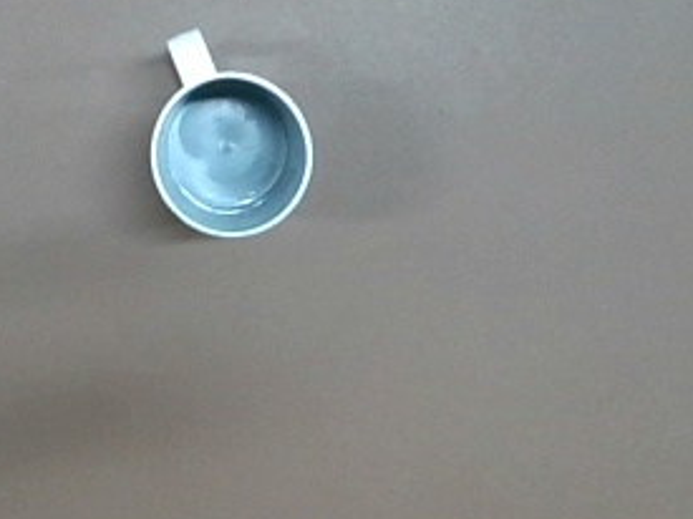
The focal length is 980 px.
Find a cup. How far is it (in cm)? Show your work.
Pixel: (230, 144)
Endpoints: (219, 234), (244, 75)
Size in pixels = sqrt((244 - 219)^2 + (234 - 75)^2) = 161 px
Physical size ≈ 9.1 cm
Distance from the camera = focal length * physical size / size in pixels = 980 * 9.1 / 161 = 55.4 cm
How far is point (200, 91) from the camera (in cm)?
55.4
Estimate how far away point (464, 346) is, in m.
0.606
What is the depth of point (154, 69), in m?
0.577
